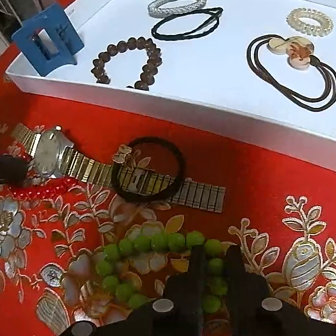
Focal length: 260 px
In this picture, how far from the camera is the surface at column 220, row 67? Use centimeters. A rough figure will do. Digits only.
18
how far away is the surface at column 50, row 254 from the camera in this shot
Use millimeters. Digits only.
152
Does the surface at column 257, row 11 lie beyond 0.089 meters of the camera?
yes
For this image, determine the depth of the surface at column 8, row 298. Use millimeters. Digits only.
146
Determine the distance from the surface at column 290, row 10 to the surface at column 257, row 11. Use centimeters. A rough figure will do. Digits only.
3
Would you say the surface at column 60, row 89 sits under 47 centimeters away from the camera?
yes
